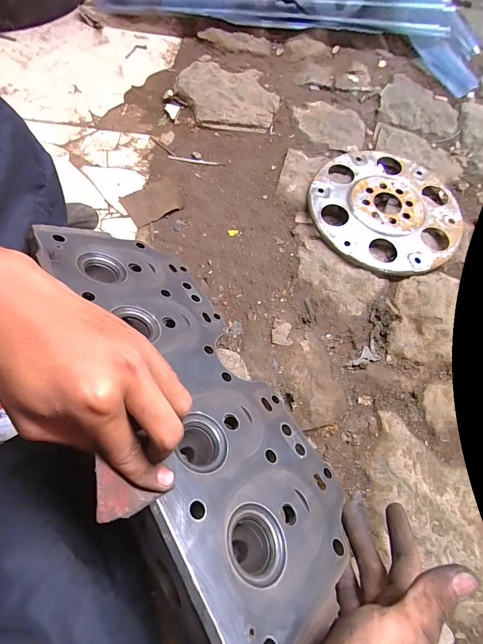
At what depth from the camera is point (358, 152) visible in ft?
1.900

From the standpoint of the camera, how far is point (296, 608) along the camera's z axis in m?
0.208

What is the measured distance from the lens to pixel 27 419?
16.8 cm

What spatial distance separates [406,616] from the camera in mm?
173

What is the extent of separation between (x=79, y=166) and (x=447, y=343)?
0.689 meters

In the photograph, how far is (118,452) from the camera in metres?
0.183

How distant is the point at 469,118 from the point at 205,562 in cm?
85.0

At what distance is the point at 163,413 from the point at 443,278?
0.495 m

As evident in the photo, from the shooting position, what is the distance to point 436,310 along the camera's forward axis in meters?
0.463

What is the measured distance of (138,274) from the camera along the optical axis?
364 millimetres

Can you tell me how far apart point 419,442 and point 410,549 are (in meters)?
0.207

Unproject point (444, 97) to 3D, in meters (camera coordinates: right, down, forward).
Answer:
(0.416, -0.460, 0.632)

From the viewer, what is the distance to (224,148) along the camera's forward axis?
602mm

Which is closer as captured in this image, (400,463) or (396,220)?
(400,463)

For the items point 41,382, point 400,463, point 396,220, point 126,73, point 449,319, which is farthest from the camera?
point 126,73

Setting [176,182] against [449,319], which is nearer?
[449,319]

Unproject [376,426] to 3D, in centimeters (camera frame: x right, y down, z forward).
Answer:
(18.2, 14.1, 41.7)

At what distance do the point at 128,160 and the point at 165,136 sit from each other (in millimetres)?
89

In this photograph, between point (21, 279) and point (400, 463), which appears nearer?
point (21, 279)

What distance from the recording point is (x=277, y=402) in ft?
1.115

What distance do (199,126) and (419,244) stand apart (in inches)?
18.30

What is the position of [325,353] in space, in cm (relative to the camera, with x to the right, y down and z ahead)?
(12.2, 4.6, 44.8)

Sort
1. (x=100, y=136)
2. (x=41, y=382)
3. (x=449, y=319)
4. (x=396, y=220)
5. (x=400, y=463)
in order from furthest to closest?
1. (x=100, y=136)
2. (x=396, y=220)
3. (x=449, y=319)
4. (x=400, y=463)
5. (x=41, y=382)
